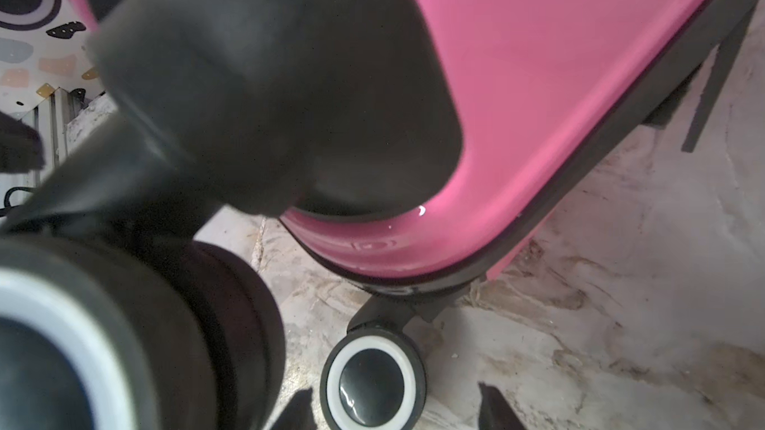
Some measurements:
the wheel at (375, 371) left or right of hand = left
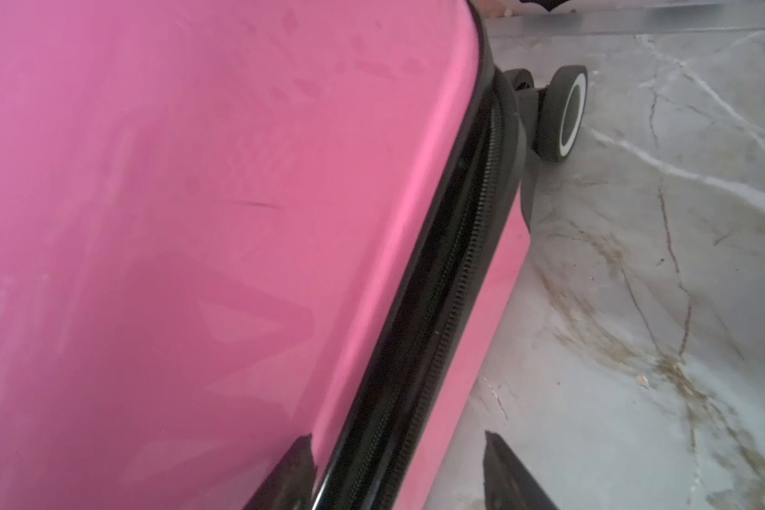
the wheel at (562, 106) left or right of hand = right
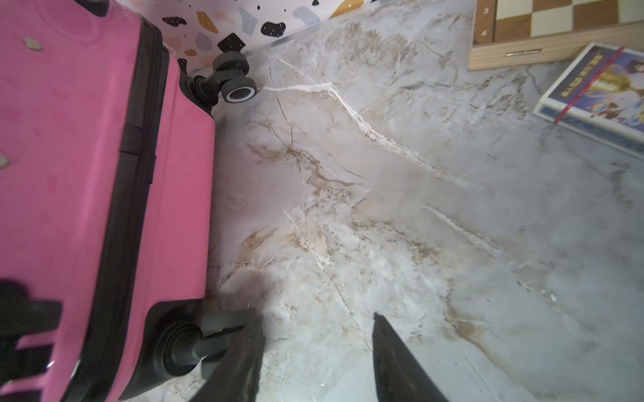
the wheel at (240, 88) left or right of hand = left
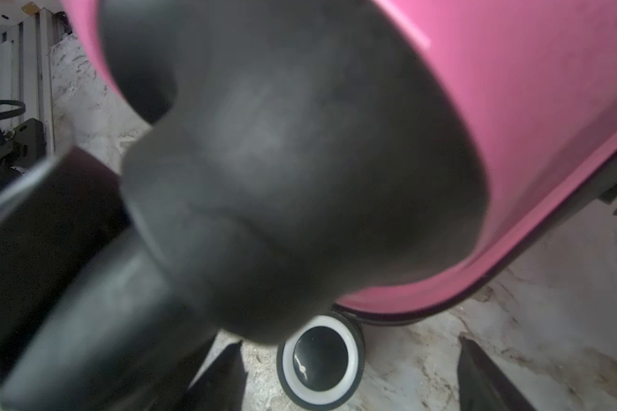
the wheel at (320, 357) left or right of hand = left
